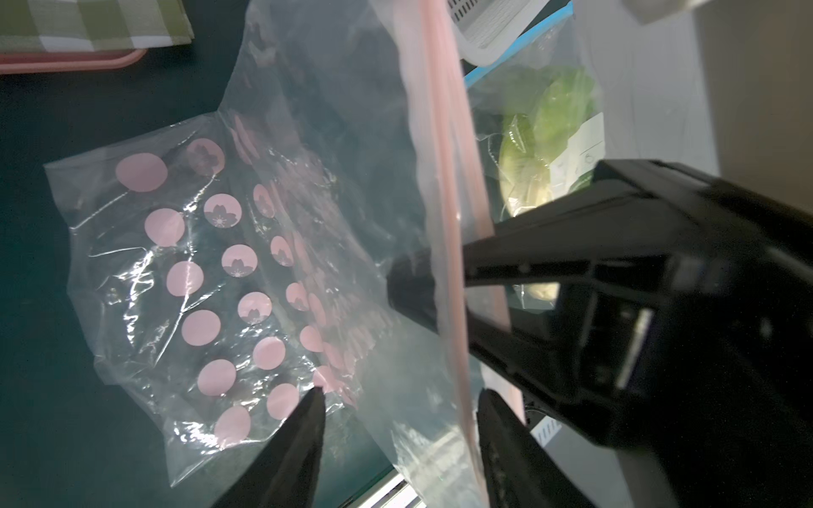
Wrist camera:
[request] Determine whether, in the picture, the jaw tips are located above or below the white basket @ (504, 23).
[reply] below
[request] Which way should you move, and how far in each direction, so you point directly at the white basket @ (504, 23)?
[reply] right: 10.1 cm, up: 14.5 cm
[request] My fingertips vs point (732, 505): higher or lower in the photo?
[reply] higher
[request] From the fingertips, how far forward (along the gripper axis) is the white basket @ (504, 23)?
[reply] about 28.2 cm
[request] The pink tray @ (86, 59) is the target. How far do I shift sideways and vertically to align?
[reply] left: 21.7 cm, up: 10.7 cm
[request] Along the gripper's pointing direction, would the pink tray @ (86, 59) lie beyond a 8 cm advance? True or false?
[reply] true
